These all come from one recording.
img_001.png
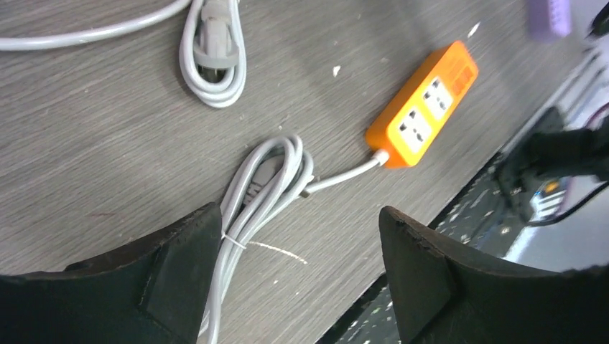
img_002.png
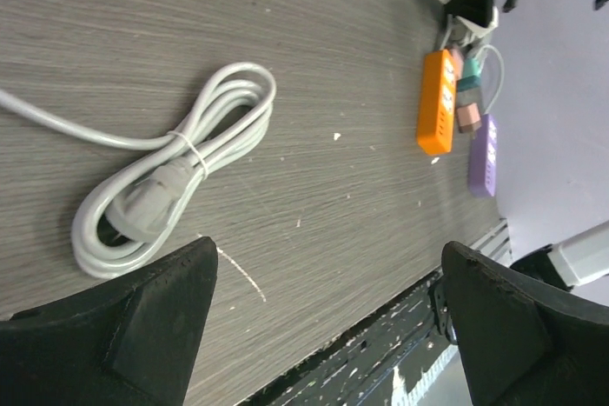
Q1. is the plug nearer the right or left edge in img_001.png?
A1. right

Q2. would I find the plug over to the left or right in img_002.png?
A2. left

